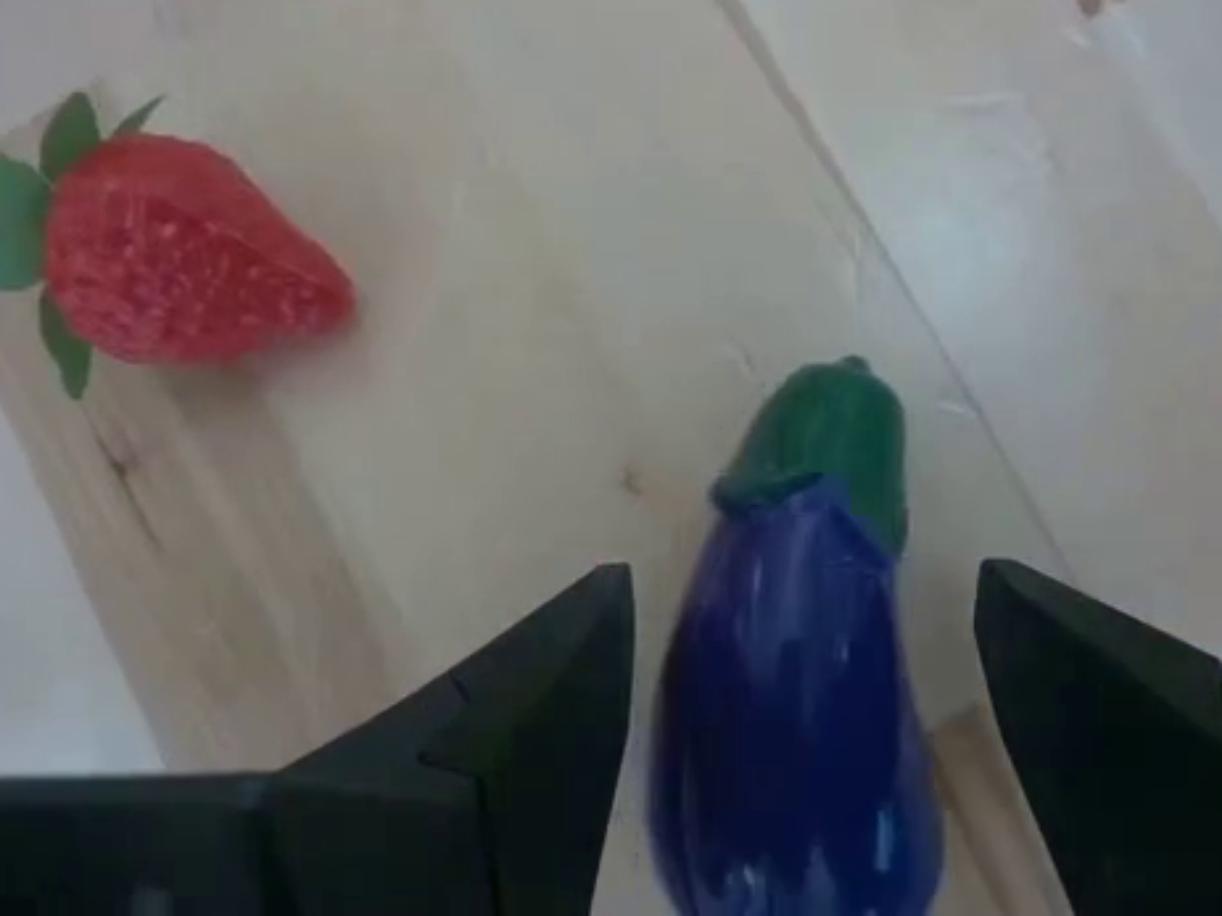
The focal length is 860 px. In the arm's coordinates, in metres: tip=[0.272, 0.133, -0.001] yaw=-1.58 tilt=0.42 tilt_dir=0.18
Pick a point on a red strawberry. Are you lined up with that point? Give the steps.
Red strawberry: at (191, 281)
Going straight down, the gripper lands at: (812, 593)
Error right in the picture: about -0.082 m
Error up in the picture: about 0.041 m
Picture right, in the arm's axes = (cos(yaw), sin(yaw)) = (cos(-1.58), sin(-1.58)) = (-0.009, -1.000)
Picture up, in the arm's axes = (-sin(yaw), cos(yaw)) = (1.000, -0.009)
Move = error right * picture right + error up * picture up = -0.082 * (-0.009, -1.000) + 0.041 * (1.000, -0.009) = (0.042, 0.082) m
Target = tip + move = (0.272, 0.133) + (0.042, 0.082) = (0.314, 0.215) m
Length of the move = sqrt(0.042^2 + 0.082^2) = 0.092 m
Lined up (within 0.02 m)? 0.092 >= 0.02, so no
